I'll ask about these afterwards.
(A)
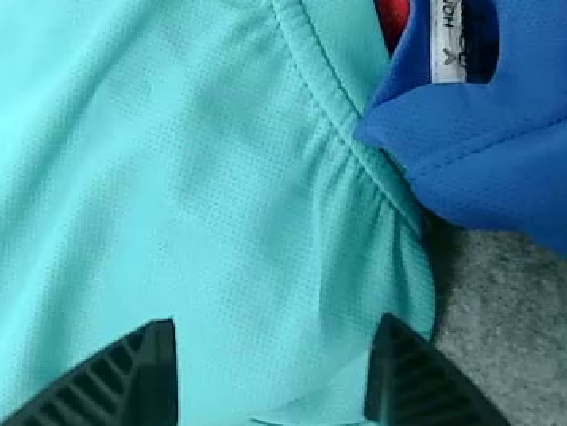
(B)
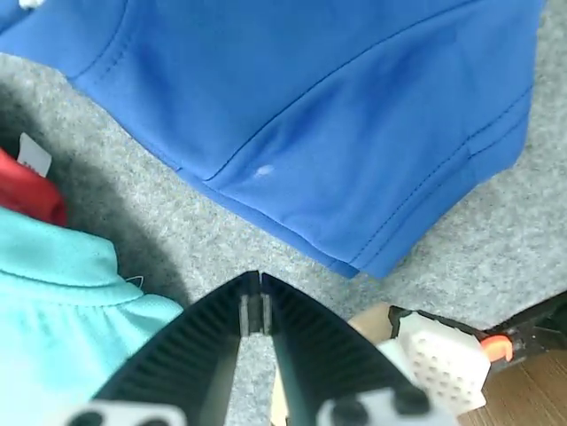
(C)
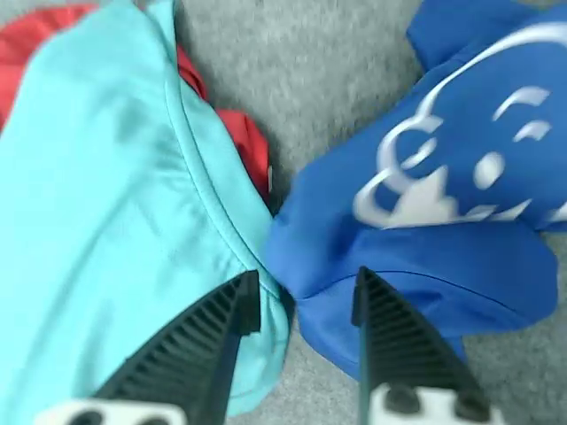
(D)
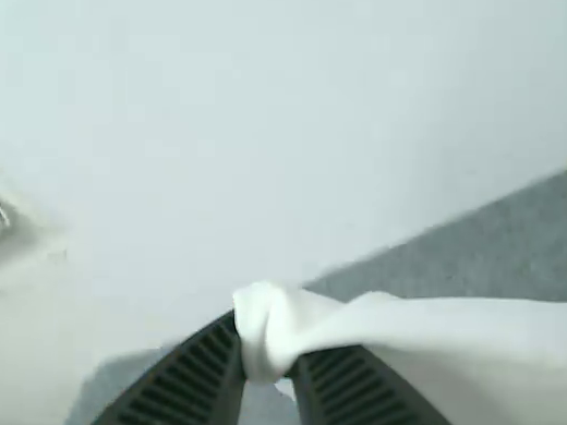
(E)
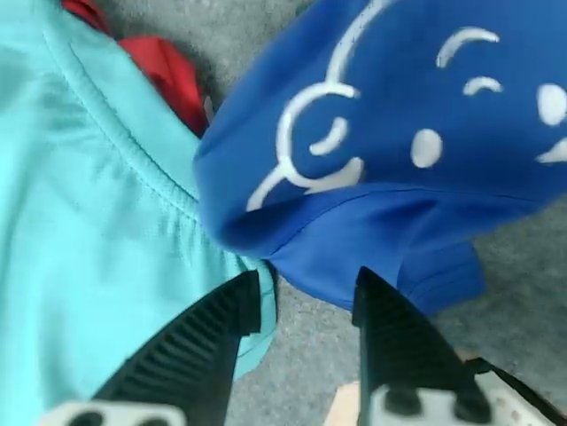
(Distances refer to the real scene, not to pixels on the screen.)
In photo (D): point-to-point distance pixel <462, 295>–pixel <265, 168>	235 mm
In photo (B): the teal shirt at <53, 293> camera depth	142 mm
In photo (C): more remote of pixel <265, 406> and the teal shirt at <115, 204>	pixel <265, 406>
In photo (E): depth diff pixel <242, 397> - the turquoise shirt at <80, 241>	75 mm
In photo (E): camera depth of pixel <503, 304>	205 mm
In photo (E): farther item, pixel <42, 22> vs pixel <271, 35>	pixel <271, 35>
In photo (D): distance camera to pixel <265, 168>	516 mm
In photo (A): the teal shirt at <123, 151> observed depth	189 mm
